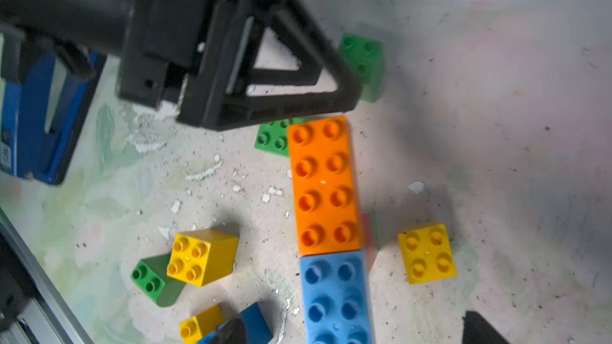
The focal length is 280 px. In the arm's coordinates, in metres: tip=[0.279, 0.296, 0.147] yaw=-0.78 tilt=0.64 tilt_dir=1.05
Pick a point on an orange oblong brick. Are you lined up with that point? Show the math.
Orange oblong brick: pixel (325, 186)
Where the gripper would land, going straight down: (364, 296)
Gap right in the image ≈ -0.019 m
Gap up in the image ≈ 0.049 m
Image right, in the arm's axes = (cos(yaw), sin(yaw)) = (cos(-0.78), sin(-0.78)) = (0.711, -0.703)
Image up, in the arm's axes = (-sin(yaw), cos(yaw)) = (0.703, 0.711)
Move = gap right × image right + gap up × image up = -0.019 × (0.711, -0.703) + 0.049 × (0.703, 0.711) = (0.021, 0.048) m
New position = tip + move = (0.279, 0.296) + (0.021, 0.048) = (0.300, 0.344) m
Length of the move = √(0.021² + 0.048²) = 0.052 m
Lined up (within 0.02 m)? 0.052 ≥ 0.02, so no
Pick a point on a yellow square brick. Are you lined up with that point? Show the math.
Yellow square brick: pixel (428, 254)
Where the gripper would land, going straight down: (364, 296)
Gap right in the image ≈ 0.035 m
Gap up in the image ≈ 0.012 m
Image right, in the arm's axes = (cos(yaw), sin(yaw)) = (cos(-0.78), sin(-0.78)) = (0.711, -0.703)
Image up, in the arm's axes = (-sin(yaw), cos(yaw)) = (0.703, 0.711)
Move = gap right × image right + gap up × image up = 0.035 × (0.711, -0.703) + 0.012 × (0.703, 0.711) = (0.033, -0.016) m
New position = tip + move = (0.279, 0.296) + (0.033, -0.016) = (0.312, 0.280) m
Length of the move = √(0.033² + (-0.016)²) = 0.037 m
Lined up (within 0.02 m)? 0.037 ≥ 0.02, so no
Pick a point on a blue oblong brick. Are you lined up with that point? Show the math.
Blue oblong brick: pixel (340, 326)
Where the gripper would land, going straight down: (364, 296)
Gap right in the image ≈ -0.011 m
Gap up in the image ≈ -0.013 m
Image right, in the arm's axes = (cos(yaw), sin(yaw)) = (cos(-0.78), sin(-0.78)) = (0.711, -0.703)
Image up, in the arm's axes = (-sin(yaw), cos(yaw)) = (0.703, 0.711)
Move = gap right × image right + gap up × image up = -0.011 × (0.711, -0.703) + (-0.013) × (0.703, 0.711) = (-0.017, -0.002) m
New position = tip + move = (0.279, 0.296) + (-0.017, -0.002) = (0.262, 0.294) m
Length of the move = √((-0.017)² + (-0.002)²) = 0.017 m
Lined up (within 0.02 m)? 0.017 < 0.02, so yes
